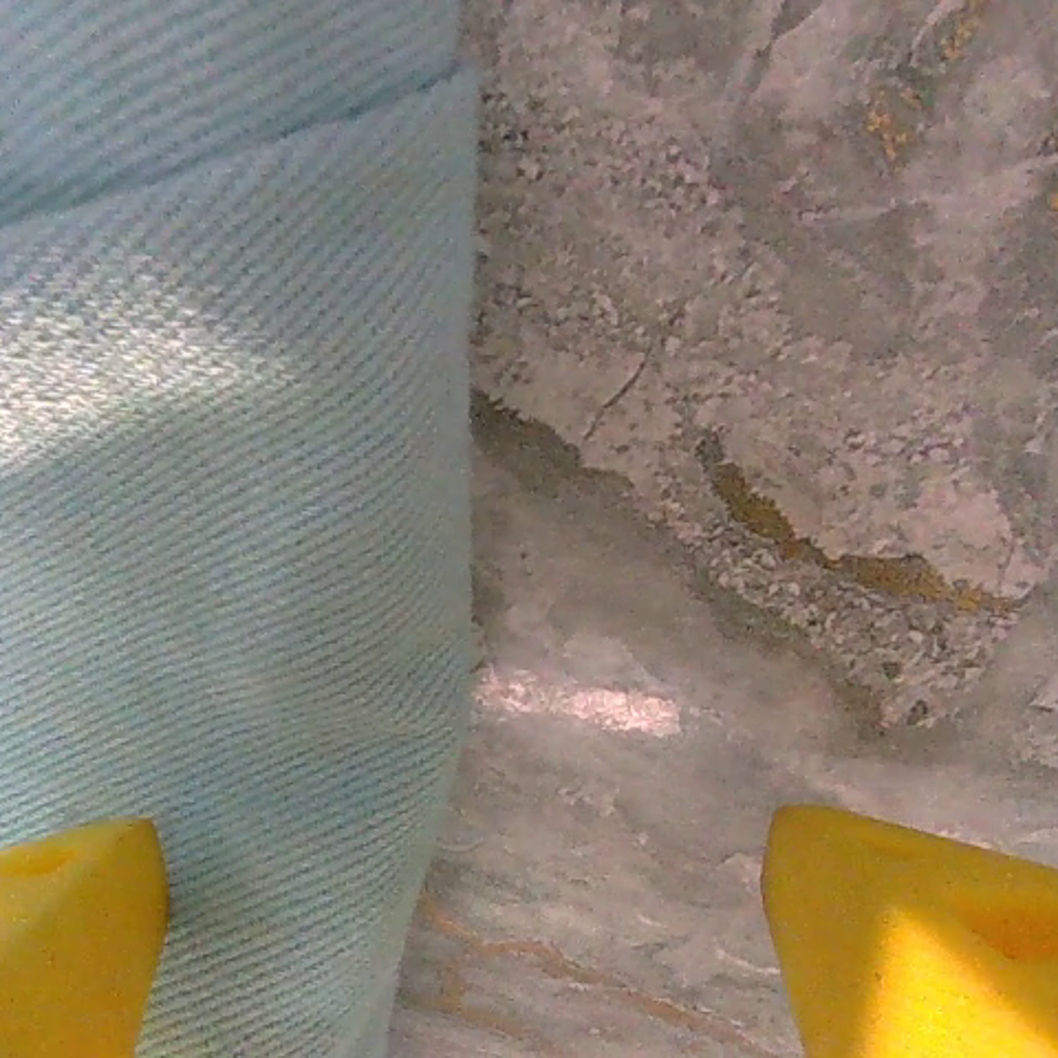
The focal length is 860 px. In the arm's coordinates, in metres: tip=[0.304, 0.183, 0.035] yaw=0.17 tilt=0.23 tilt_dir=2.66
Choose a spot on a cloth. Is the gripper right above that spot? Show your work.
Cloth: pixel (78, 441)
Going straight down, the gripper lands at: (492, 753)
Gap right in the image ≈ -0.039 m
Gap up in the image ≈ 0.045 m
Image right, in the arm's axes = (cos(yaw), sin(yaw)) = (cos(0.17), sin(0.17)) = (0.986, 0.169)
Image up, in the arm's axes = (-sin(yaw), cos(yaw)) = (-0.169, 0.986)
Move = gap right · image right + gap up · image up = -0.039 · (0.986, 0.169) + 0.045 · (-0.169, 0.986) = (-0.046, 0.038) m
Goal = tip + move = (0.304, 0.183) + (-0.046, 0.038) = (0.258, 0.221) m
Length of the move = √((-0.046)² + 0.038²) = 0.060 m
Lined up (within 0.02 m)? 0.060 ≥ 0.02, so no
